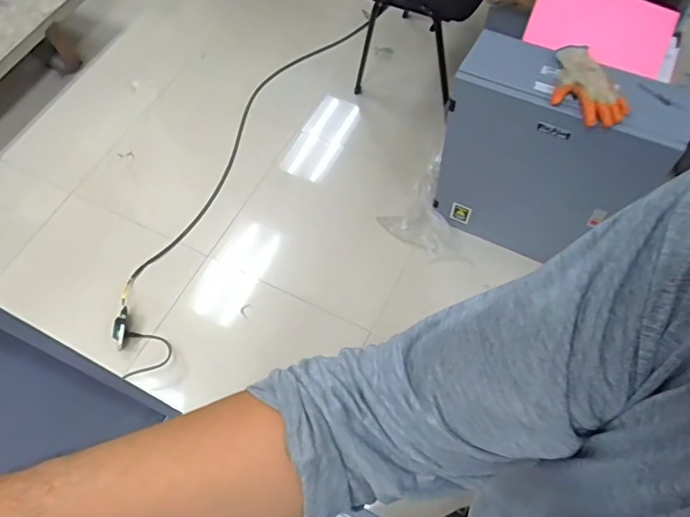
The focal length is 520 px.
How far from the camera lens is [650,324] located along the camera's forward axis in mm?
209

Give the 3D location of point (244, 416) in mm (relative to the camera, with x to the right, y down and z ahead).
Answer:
(-59, 93, 303)

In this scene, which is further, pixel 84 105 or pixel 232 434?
pixel 84 105

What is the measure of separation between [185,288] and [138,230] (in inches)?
13.41

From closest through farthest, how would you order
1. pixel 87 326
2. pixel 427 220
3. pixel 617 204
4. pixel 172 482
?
pixel 172 482 → pixel 617 204 → pixel 427 220 → pixel 87 326

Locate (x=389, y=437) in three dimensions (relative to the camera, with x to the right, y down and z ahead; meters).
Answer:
(0.026, 0.103, 0.298)

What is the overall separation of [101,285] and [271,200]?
72.1 centimetres

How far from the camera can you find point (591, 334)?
23.0 cm

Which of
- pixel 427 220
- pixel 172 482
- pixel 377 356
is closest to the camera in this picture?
pixel 172 482

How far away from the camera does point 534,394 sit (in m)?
0.24

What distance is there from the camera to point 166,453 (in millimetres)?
289

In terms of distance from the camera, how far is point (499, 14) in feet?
5.21

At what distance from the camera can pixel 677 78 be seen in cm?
158.2

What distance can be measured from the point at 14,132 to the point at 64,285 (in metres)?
0.63

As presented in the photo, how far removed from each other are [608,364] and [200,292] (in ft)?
5.06

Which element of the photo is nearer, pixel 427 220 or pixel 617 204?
pixel 617 204

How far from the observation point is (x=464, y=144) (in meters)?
1.38

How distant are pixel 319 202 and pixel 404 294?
1.381 ft

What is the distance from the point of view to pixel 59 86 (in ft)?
6.78

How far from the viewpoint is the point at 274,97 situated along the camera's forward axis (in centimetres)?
197.5

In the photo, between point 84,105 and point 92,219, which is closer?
point 92,219

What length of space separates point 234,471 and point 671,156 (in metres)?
1.13

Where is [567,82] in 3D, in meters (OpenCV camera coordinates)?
(0.494, -0.392, 1.146)
